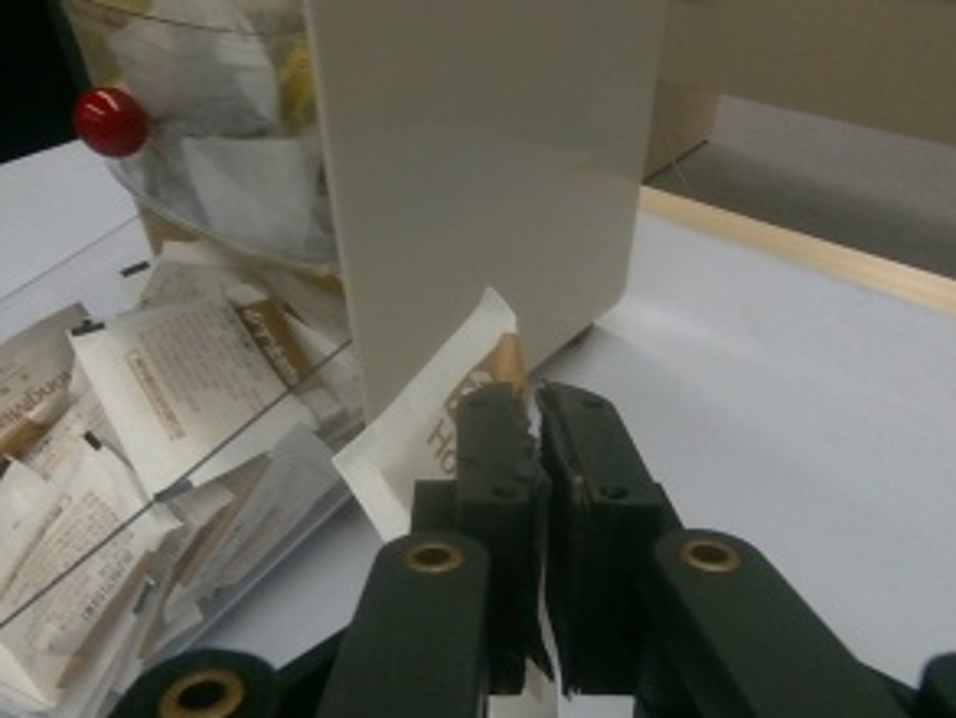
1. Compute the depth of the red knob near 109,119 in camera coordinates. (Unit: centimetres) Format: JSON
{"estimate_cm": 17.7}
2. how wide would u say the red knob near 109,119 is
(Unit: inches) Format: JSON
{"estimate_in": 0.7}
